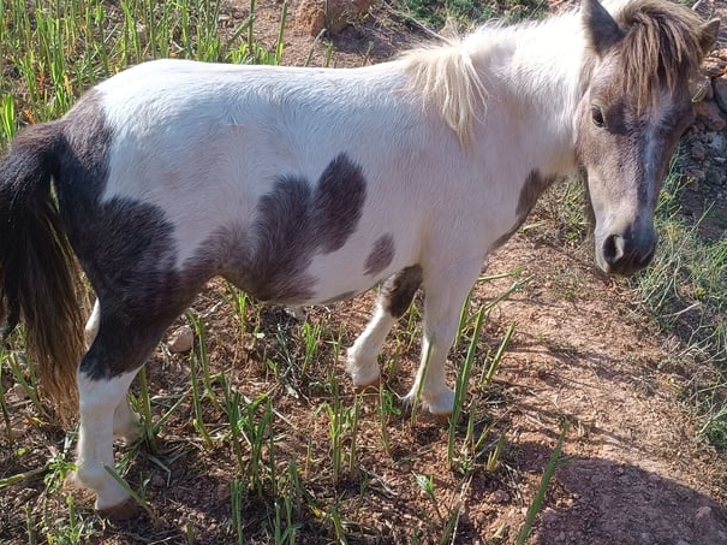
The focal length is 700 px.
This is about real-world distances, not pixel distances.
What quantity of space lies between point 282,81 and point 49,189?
823 millimetres

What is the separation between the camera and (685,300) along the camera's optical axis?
4214 mm

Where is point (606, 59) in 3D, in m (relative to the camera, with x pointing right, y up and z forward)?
(0.85, 0.74, 2.36)

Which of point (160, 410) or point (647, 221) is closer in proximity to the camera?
point (647, 221)

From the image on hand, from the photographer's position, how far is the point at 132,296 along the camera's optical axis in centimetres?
220

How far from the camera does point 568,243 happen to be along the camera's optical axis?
4.37m

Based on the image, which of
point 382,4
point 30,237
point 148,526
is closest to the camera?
point 30,237

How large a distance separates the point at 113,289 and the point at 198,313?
125cm

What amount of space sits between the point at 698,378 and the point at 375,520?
201cm

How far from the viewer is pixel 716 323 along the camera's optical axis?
13.6 ft

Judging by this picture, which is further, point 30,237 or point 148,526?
point 148,526

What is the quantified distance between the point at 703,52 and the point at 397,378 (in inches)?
77.6

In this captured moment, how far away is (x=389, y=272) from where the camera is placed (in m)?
2.72

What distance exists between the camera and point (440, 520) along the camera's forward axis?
2.77m

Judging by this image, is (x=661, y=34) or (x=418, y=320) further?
(x=418, y=320)

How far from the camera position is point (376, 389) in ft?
11.1

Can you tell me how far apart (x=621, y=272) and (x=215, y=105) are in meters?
1.48

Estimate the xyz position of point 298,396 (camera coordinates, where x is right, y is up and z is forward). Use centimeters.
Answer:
(-29, -56, 321)

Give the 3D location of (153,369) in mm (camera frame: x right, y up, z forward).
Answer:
(-938, -433, 3187)

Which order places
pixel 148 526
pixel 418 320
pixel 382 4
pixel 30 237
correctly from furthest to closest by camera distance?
pixel 382 4
pixel 418 320
pixel 148 526
pixel 30 237

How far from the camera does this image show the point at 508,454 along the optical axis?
303cm

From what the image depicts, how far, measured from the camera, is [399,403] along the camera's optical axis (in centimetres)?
331

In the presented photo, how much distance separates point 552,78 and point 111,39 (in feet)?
10.7
